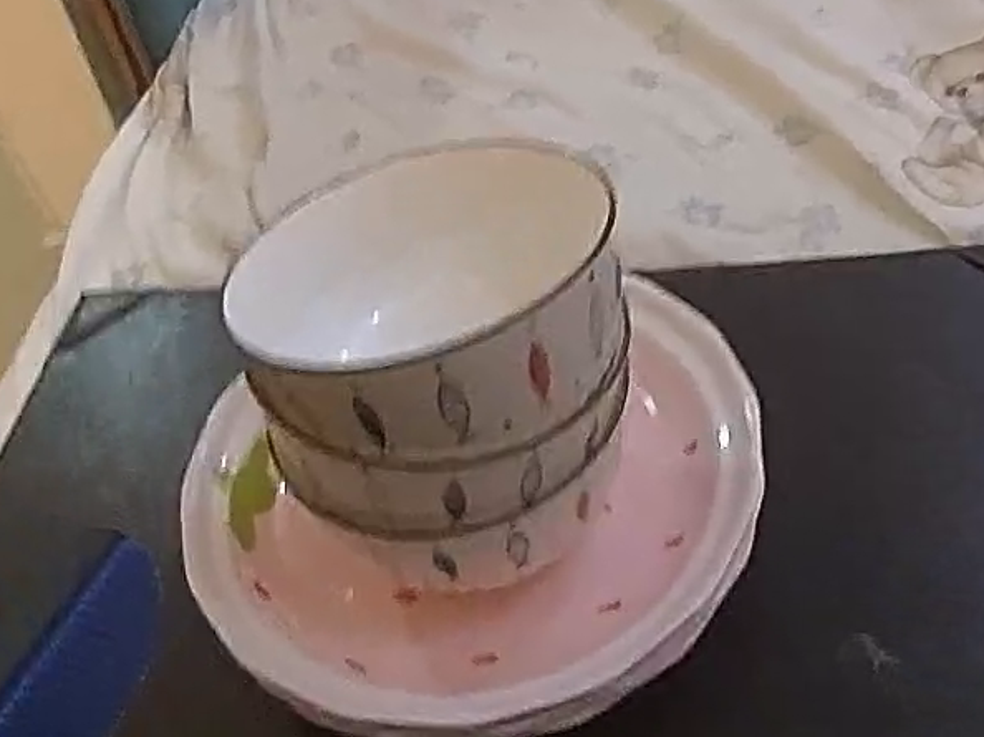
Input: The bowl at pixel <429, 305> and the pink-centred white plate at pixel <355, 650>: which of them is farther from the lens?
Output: The pink-centred white plate is the more distant one.
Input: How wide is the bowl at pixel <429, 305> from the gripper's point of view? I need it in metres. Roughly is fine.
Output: About 0.10 m.
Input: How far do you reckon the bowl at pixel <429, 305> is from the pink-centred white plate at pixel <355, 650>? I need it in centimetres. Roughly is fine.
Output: Somewhere around 12 cm.
